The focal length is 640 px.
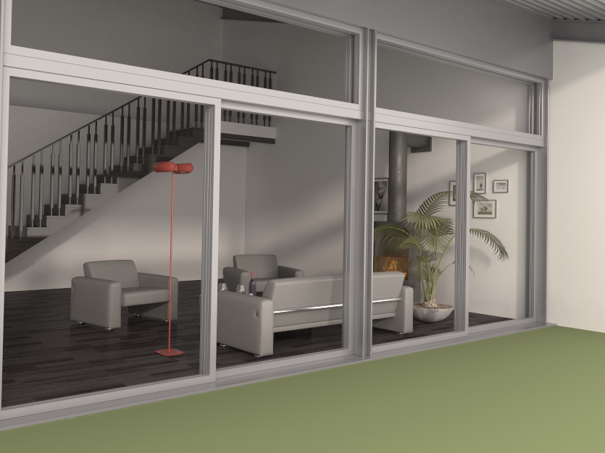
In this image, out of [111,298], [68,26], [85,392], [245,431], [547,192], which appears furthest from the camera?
[68,26]

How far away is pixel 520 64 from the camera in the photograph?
24.6 ft

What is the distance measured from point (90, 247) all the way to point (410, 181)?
222 inches

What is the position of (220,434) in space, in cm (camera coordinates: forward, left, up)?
(391, 49, -125)

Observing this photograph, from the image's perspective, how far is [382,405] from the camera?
453 centimetres

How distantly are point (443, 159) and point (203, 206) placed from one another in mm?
5172

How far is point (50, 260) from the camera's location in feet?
35.5

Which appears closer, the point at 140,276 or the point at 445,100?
the point at 140,276

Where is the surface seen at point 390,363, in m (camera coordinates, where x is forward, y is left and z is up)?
(5.80, -0.79, -1.23)

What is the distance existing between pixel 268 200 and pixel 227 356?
686cm

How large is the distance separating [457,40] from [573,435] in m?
4.28

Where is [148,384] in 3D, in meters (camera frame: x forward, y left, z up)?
(4.70, 1.11, -1.14)

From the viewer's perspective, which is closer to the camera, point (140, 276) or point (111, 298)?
point (111, 298)

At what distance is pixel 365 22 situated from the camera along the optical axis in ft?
19.3

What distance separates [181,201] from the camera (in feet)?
40.5

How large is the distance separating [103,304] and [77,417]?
10.2 feet

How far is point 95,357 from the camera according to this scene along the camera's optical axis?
5.89 m

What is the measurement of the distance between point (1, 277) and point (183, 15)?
1048cm

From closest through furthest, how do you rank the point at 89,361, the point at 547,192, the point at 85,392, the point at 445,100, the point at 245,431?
the point at 245,431 < the point at 85,392 < the point at 89,361 < the point at 547,192 < the point at 445,100

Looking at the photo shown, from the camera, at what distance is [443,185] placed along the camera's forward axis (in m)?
9.30

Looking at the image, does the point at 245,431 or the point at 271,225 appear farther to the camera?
the point at 271,225

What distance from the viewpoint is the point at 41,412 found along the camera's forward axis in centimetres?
420

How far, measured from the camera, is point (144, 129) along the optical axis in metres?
10.7
